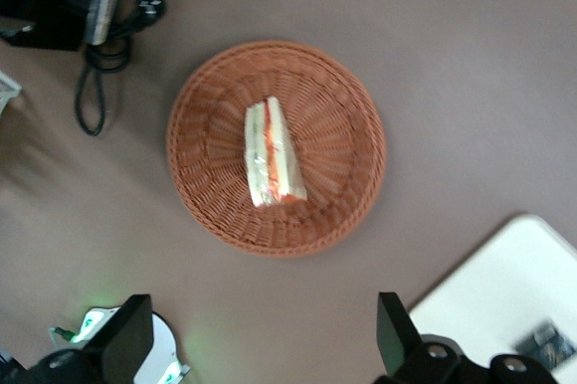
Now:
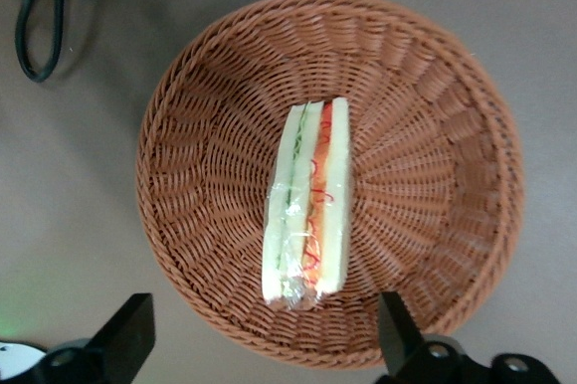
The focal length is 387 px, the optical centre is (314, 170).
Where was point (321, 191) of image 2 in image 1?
[271, 148]
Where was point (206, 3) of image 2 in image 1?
[183, 63]
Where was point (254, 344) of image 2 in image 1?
[264, 251]
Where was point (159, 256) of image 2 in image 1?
[195, 214]
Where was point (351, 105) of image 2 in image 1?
[280, 99]
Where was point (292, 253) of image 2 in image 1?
[263, 180]
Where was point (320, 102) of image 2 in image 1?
[262, 102]
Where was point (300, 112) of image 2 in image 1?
[252, 110]
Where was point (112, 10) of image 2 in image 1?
[129, 81]
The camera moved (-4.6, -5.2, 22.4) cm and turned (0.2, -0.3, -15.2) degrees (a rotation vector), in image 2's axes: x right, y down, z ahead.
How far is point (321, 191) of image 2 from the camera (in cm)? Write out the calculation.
Same point in image 1: (271, 148)
Lens distortion: small
Without the rotation = (271, 148) rotated by (-0.2, 0.3, 15.2) degrees = (280, 139)
Disparity in y = 139 - 191 = -52 px
Pixels from centre = 139 - 170 = -31 px
Depth = (focal length * move down - pixels from centre * move ahead) / disparity = (387 * (-5.2) - (-31) * 22.4) / (-52) = (-2012.4 - (-694.4)) / (-52) = -1318 / (-52) = 25.3 cm
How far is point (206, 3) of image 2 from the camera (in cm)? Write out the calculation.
Same point in image 1: (183, 63)
Lens distortion: small
Without the rotation = (183, 63) rotated by (-0.2, 0.3, 15.2) degrees = (218, 34)
Disparity in y = 34 - 3 = 31 px
Pixels from centre = 34 - 170 = -136 px
Depth = (focal length * move down - pixels from centre * move ahead) / disparity = (387 * (-5.2) - (-136) * 22.4) / 31 = (-2012.4 - (-3046.4)) / 31 = 1034 / 31 = 33.4 cm
